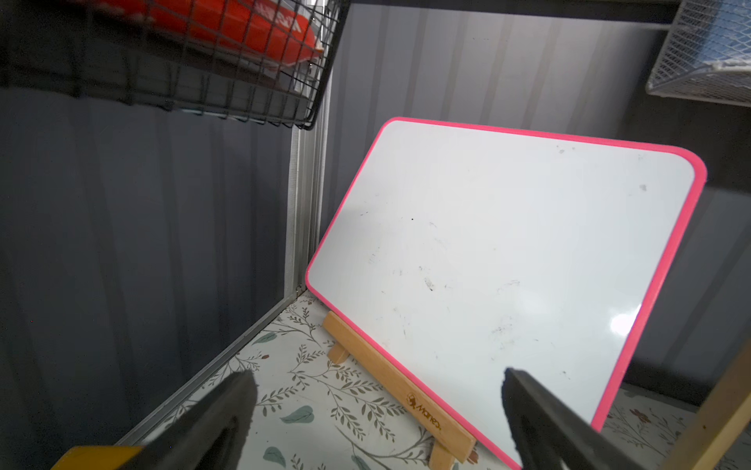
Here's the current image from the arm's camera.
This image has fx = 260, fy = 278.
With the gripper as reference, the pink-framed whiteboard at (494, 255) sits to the right.
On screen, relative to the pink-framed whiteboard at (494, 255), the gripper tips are lower.
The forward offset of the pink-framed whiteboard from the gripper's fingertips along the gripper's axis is 16.4 centimetres.
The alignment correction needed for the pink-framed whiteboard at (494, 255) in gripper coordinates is 12.0 centimetres right and 4.9 centimetres down.
